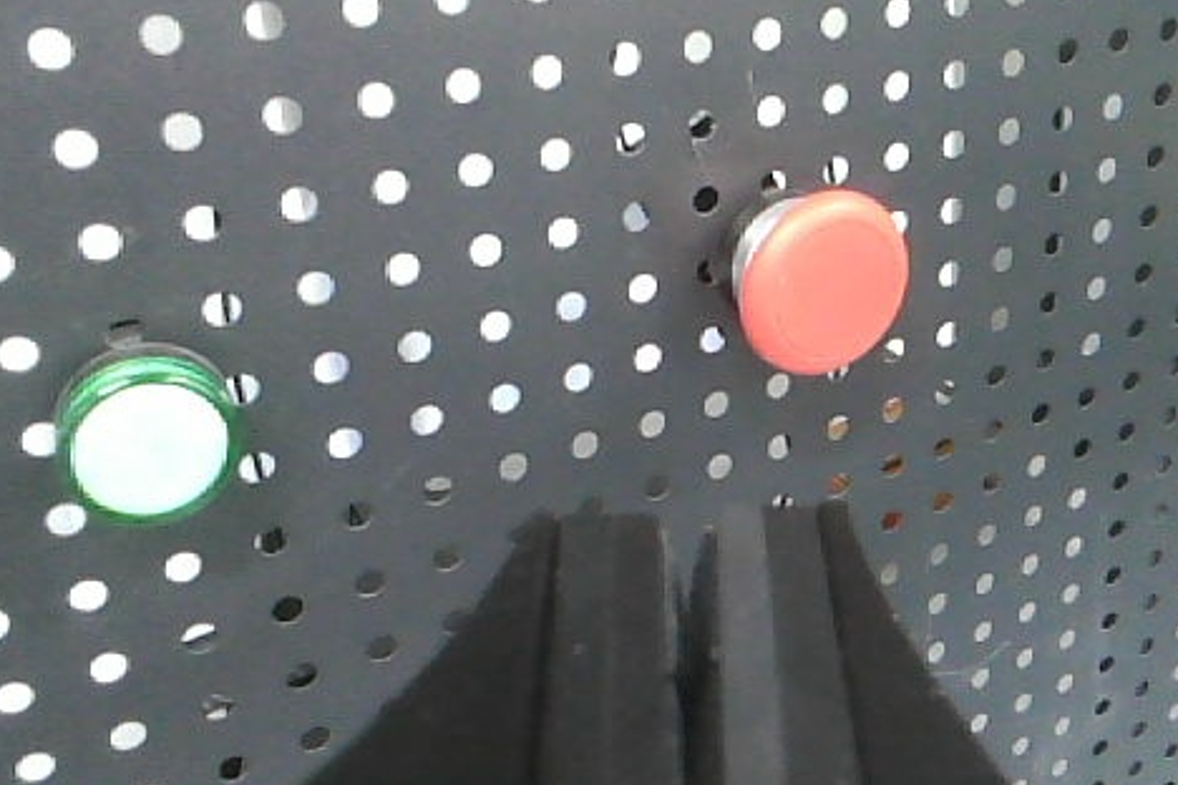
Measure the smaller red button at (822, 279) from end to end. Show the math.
Physical size ≈ 3.8 cm
Edge pixels: (801, 194), (844, 367)
Size in pixels = √((844 - 801)² + (367 - 194)²) = 178 px
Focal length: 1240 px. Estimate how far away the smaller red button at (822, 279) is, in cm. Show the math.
Depth = focal length × physical size / size in pixels = 1240 × 3.8 / 178 = 26.5 cm
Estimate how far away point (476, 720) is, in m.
0.078
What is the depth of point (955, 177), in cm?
28.2
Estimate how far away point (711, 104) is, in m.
0.248
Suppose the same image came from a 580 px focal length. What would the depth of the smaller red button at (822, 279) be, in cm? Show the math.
Depth = focal length × physical size / size in pixels = 580 × 3.8 / 178 = 12.4 cm
